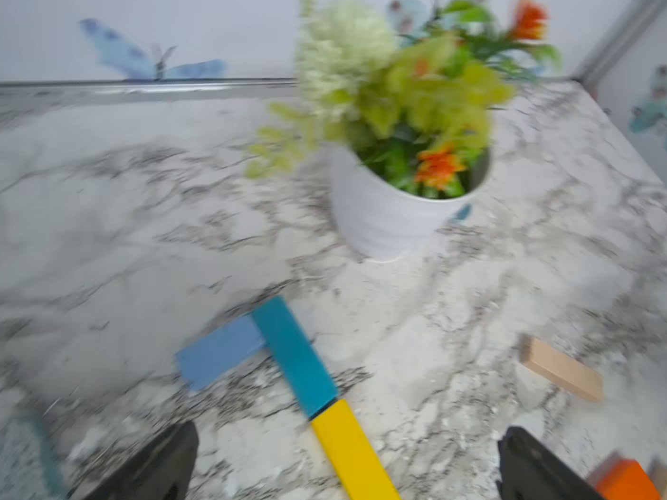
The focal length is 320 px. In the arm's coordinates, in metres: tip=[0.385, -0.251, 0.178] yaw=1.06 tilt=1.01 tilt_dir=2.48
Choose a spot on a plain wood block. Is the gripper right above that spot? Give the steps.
Plain wood block: pixel (552, 363)
Going straight down, the gripper lands at: (288, 449)
Error right in the image ≈ 0.239 m
Error up in the image ≈ 0.064 m
Image right, in the arm's axes = (cos(yaw), sin(yaw)) = (cos(1.06), sin(1.06)) = (0.489, 0.872)
Image up, in the arm's axes = (-sin(yaw), cos(yaw)) = (-0.872, 0.489)
Move = error right × image right + error up × image up = 0.239 × (0.489, 0.872) + 0.064 × (-0.872, 0.489) = (0.061, 0.240) m
Target = tip + move = (0.385, -0.251) + (0.061, 0.240) = (0.446, -0.011) m
Length of the move = √(0.061² + 0.240²) = 0.248 m
Lined up (within 0.02 m)? 0.248 ≥ 0.02, so no
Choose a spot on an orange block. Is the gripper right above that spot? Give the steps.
Orange block: pixel (628, 488)
Going straight down, the gripper lands at: (288, 449)
Error right in the image ≈ 0.285 m
Error up in the image ≈ -0.028 m
Image right, in the arm's axes = (cos(yaw), sin(yaw)) = (cos(1.06), sin(1.06)) = (0.489, 0.872)
Image up, in the arm's axes = (-sin(yaw), cos(yaw)) = (-0.872, 0.489)
Move = error right × image right + error up × image up = 0.285 × (0.489, 0.872) + (-0.028) × (-0.872, 0.489) = (0.164, 0.235) m
Target = tip + move = (0.385, -0.251) + (0.164, 0.235) = (0.549, -0.016) m
Length of the move = √(0.164² + 0.235²) = 0.287 m
Lined up (within 0.02 m)? 0.287 ≥ 0.02, so no
